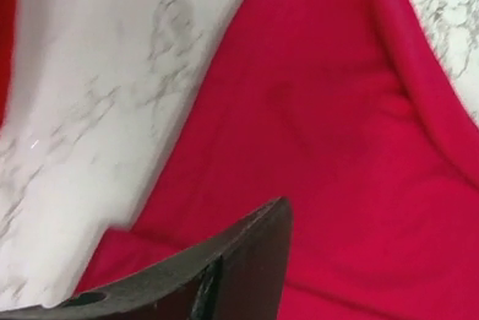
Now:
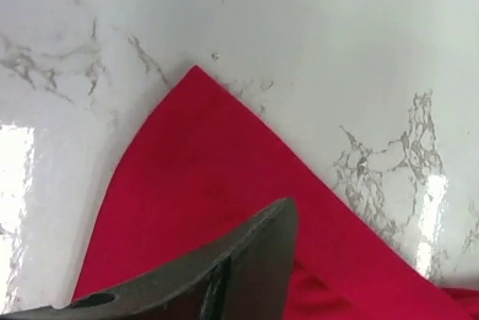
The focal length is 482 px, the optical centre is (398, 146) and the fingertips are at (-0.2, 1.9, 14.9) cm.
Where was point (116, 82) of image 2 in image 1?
out of view
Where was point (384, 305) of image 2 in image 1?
[440, 129]
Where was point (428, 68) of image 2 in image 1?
out of view
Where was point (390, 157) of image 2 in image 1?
[457, 15]
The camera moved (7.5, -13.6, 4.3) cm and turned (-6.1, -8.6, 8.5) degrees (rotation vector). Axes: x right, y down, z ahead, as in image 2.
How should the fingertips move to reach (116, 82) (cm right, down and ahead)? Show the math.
Match in image 1: out of view, so can't triangulate
Depth by eye ≈ 19.3 cm
Right of the camera ≈ -11.5 cm
Down from the camera ≈ -2.6 cm
Offset = (right, down, depth) − fingertips = (-11.5, -2.6, 19.3) − (-0.2, 1.9, 14.9) = (-11.3, -4.5, 4.4) cm
Would the fingertips close on that exact spot? no
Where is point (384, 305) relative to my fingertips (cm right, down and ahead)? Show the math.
Match in image 1: (440, 129)
Lens distortion: small
Without the rotation = (440, 129) rotated by (6.1, 8.6, -8.5) degrees = (508, 65)
Shift in y = 65 − 305 = -240 px
Pixels from centre = 65 − 146 = -81 px
Depth = (focal length × move down − pixels from centre × move ahead) ÷ shift = (482 × (-13.6) − (-81) × 4.3) ÷ (-240) = (-6555.2 − (-348.3)) ÷ (-240) = -6206.9 ÷ (-240) = 25.9 cm
Right of the camera = (x − centre x) × depth ÷ focal length = (384 − 398) × 25.9 ÷ 482 = -0.8 cm
Down from the camera = (y − centre y) × depth ÷ focal length = (305 − 146) × 25.9 ÷ 482 = 8.5 cm
Offset = (right, down, depth) − fingertips = (-0.8, 8.5, 25.9) − (-0.2, 1.9, 14.9) = (-0.6, 6.6, 11.0) cm
Would the fingertips close on that exact spot? no
